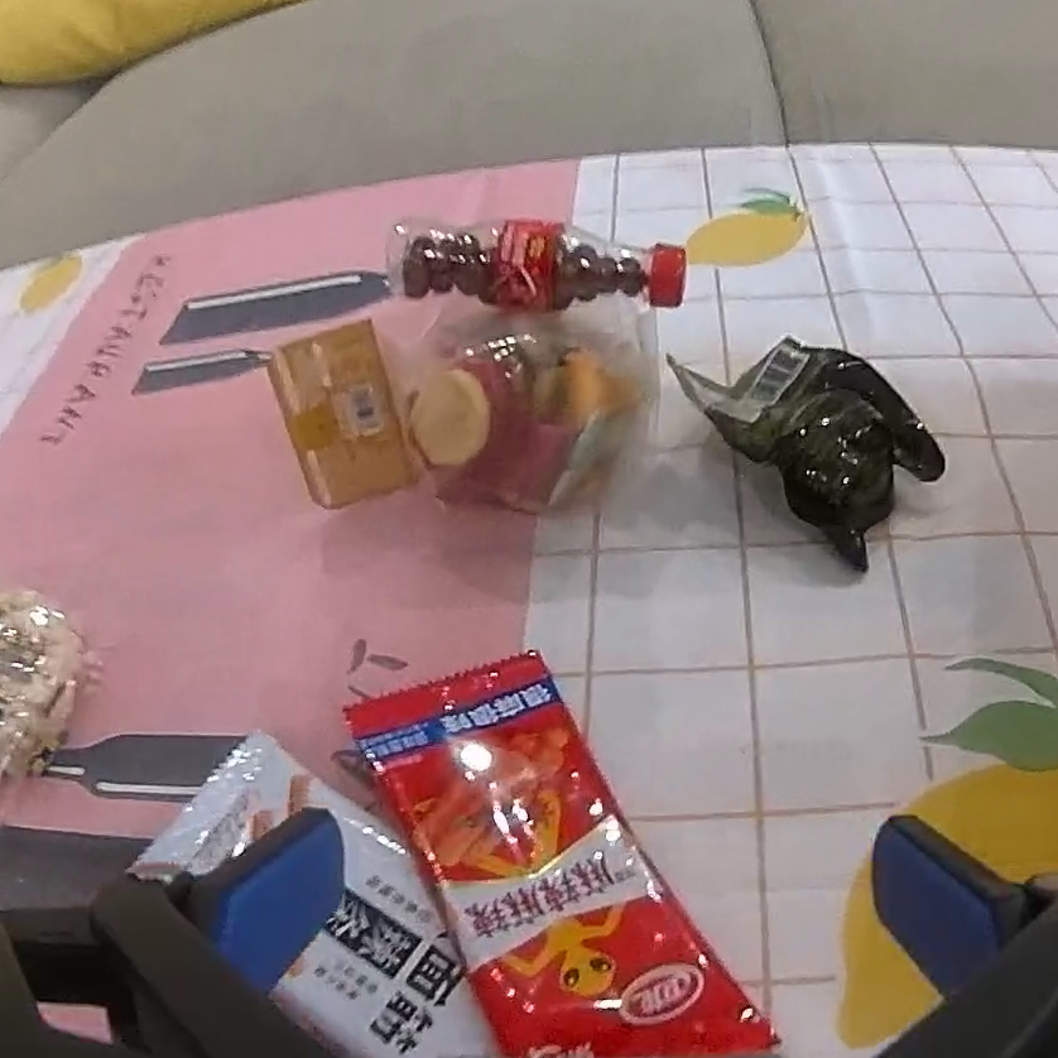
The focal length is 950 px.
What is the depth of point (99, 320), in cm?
47.4
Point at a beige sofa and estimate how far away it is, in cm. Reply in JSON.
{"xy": [625, 42], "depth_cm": 61.8}
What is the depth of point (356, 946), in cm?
23.1
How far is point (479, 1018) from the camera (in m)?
0.219
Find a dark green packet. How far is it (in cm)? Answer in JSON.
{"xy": [833, 438], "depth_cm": 30.5}
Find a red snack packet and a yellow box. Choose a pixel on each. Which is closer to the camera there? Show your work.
Red snack packet: at (556, 862), depth ≈ 23.8 cm
Yellow box: at (345, 408), depth ≈ 32.2 cm
Compare the depths: 23.8 < 32.2
Closer to the camera: red snack packet
